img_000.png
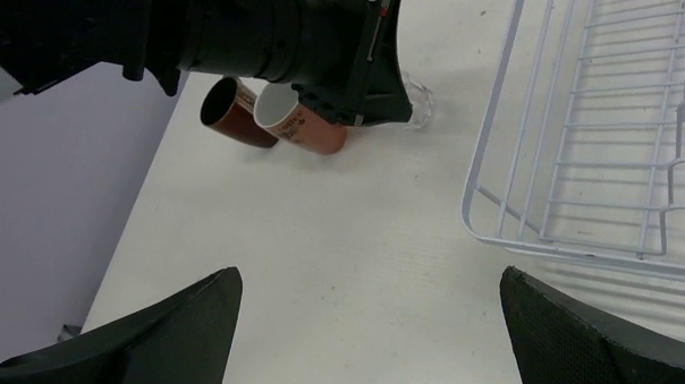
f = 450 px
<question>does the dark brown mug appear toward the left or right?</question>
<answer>Left</answer>
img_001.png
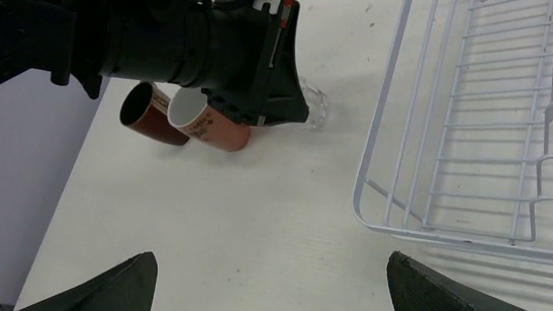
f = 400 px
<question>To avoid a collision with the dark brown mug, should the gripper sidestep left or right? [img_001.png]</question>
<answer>Right</answer>
